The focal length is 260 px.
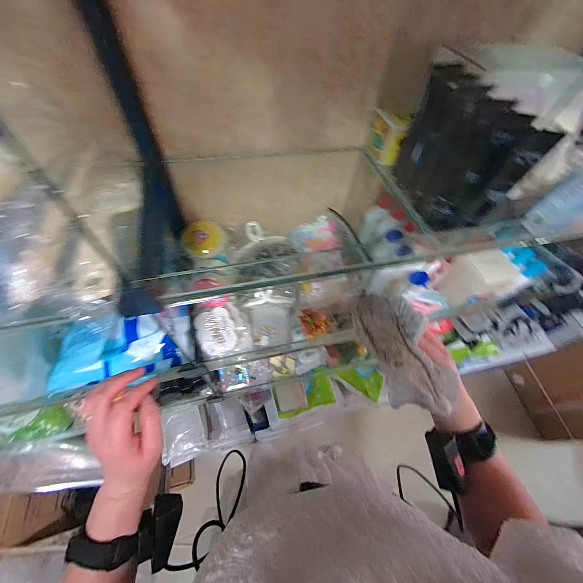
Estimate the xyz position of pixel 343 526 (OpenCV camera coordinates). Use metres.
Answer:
(0.043, 0.197, 0.217)

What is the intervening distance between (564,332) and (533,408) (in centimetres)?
57.8

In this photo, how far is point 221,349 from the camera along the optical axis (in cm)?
46.7

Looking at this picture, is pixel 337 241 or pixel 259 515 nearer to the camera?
pixel 259 515

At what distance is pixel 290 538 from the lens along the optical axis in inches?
8.36

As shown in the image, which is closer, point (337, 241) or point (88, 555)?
point (88, 555)

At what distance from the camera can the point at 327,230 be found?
539 mm

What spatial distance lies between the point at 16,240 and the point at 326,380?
812 mm

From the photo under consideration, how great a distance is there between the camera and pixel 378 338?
0.33m

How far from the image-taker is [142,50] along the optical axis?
11.31 inches

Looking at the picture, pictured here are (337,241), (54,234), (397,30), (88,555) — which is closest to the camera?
(54,234)

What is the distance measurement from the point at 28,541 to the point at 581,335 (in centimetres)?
195.3

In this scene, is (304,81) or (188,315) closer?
(304,81)

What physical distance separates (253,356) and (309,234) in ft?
0.90

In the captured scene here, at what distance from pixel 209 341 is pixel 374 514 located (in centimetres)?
34.4

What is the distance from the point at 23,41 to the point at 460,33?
1.708ft

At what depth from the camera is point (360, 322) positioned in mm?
357

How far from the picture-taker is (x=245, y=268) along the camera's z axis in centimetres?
49.8

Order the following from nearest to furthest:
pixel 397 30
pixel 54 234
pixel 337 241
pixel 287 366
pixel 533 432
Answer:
pixel 54 234
pixel 397 30
pixel 337 241
pixel 287 366
pixel 533 432

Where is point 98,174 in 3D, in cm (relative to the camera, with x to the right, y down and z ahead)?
(-21.6, -13.1, 29.1)

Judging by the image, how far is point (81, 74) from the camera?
0.30m

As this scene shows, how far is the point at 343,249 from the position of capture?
51.2cm

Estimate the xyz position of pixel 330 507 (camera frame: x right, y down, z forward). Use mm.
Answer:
(36, 198, 238)
